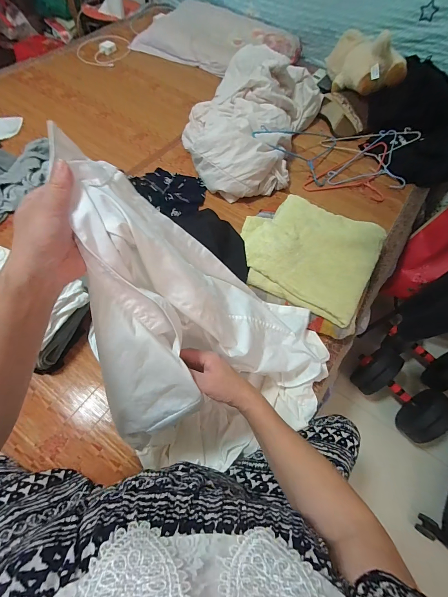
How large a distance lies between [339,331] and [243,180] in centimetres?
53.7

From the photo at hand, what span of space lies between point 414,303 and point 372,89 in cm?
86.6

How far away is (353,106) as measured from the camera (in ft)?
3.79

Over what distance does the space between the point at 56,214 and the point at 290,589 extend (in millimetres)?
356

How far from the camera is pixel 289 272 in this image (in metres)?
0.70

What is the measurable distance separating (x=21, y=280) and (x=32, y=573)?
22.4 centimetres

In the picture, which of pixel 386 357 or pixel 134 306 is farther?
pixel 386 357

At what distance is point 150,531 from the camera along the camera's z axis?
21.9 cm

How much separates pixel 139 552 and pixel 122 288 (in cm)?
24.8

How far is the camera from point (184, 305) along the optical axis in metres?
0.40

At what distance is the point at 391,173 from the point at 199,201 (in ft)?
2.33

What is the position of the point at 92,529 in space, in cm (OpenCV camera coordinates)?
(-10.8, 19.0, 22.9)

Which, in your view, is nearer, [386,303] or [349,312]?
[349,312]

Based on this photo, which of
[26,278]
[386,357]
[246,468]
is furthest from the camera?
[386,357]

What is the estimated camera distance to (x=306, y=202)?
80.1 cm

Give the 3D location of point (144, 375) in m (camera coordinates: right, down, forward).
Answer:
(-0.107, 0.105, 0.376)

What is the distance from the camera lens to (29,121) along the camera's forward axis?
1.04m

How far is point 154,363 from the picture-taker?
370mm

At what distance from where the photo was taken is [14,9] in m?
1.69

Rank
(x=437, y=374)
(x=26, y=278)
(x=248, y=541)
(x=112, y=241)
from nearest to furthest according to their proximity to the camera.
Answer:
(x=248, y=541) < (x=26, y=278) < (x=112, y=241) < (x=437, y=374)

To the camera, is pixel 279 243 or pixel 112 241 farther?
pixel 279 243

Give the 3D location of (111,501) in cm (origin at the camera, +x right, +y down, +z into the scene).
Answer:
(-10.4, 18.8, 25.8)

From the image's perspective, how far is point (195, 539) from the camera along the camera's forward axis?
0.22 meters
